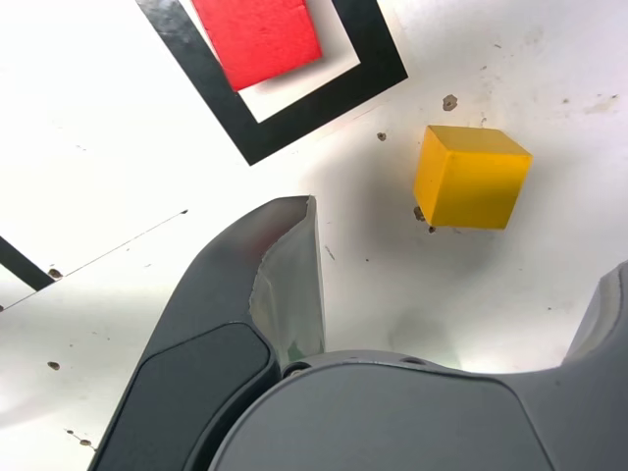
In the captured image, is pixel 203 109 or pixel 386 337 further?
pixel 386 337

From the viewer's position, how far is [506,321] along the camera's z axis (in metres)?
0.28

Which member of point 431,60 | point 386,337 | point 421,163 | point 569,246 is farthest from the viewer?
point 386,337

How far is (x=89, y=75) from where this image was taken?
0.20 m

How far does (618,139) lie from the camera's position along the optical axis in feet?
0.69

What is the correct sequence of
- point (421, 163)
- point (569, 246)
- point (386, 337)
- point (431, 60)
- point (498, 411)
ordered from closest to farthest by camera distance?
point (498, 411)
point (431, 60)
point (421, 163)
point (569, 246)
point (386, 337)

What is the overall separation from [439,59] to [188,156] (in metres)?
0.14

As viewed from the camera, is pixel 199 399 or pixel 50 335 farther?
pixel 50 335

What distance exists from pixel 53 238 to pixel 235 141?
0.467ft

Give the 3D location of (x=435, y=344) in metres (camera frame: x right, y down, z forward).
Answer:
(0.097, 0.085, 0.299)

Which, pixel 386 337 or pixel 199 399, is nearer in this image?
pixel 199 399

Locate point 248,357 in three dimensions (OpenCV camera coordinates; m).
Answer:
(-0.011, 0.022, 0.068)

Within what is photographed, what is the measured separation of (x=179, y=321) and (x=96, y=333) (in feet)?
0.87

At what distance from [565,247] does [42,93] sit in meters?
0.32

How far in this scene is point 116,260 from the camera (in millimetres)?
258

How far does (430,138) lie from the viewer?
7.77 inches

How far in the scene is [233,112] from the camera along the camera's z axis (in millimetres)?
204

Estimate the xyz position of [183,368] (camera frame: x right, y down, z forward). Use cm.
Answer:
(-2.2, 2.3, 6.8)

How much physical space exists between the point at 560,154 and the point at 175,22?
0.22m

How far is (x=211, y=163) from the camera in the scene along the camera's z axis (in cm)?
22.0

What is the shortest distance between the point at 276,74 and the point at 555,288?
9.46 inches

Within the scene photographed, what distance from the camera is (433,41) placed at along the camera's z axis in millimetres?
185

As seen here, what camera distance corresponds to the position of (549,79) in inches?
7.61
